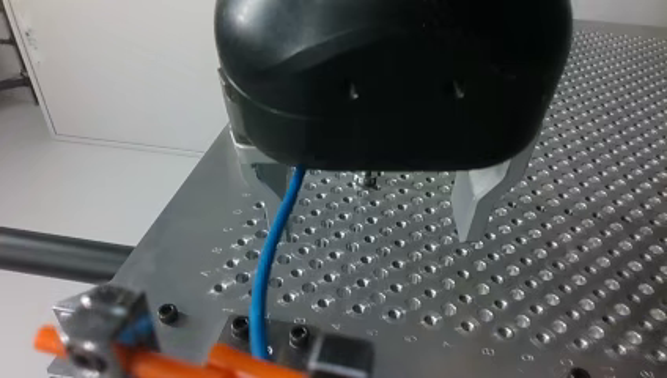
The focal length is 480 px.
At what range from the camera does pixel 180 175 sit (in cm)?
156.7

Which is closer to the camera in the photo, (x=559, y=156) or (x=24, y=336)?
(x=559, y=156)

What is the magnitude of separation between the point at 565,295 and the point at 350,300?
12.8 centimetres

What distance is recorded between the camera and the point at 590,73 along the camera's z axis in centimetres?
57.3

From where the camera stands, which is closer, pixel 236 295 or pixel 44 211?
pixel 236 295

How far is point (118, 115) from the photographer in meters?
1.595

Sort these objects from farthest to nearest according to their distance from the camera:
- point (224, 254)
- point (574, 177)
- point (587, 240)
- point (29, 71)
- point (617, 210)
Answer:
point (29, 71) → point (574, 177) → point (617, 210) → point (587, 240) → point (224, 254)

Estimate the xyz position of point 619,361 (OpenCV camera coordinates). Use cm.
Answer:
(14.6, 8.4, 24.9)

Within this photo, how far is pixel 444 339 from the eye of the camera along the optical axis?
0.254 m

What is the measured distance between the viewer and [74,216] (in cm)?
138.4

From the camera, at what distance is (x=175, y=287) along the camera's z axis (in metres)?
0.274

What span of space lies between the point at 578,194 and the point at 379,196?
15.4cm

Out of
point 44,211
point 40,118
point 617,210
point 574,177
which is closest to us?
point 617,210

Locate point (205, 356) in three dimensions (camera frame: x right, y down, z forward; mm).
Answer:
(-66, 78, 239)

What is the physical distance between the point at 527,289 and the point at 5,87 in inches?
81.75

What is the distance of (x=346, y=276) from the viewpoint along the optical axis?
0.940 ft

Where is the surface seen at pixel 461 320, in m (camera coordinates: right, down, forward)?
(0.069, 0.067, 0.265)

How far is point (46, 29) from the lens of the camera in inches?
56.99

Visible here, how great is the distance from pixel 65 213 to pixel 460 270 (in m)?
1.398

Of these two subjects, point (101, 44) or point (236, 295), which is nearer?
point (236, 295)

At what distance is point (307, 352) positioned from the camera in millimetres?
240

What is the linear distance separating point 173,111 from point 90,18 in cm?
34.4

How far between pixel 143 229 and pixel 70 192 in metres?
0.312
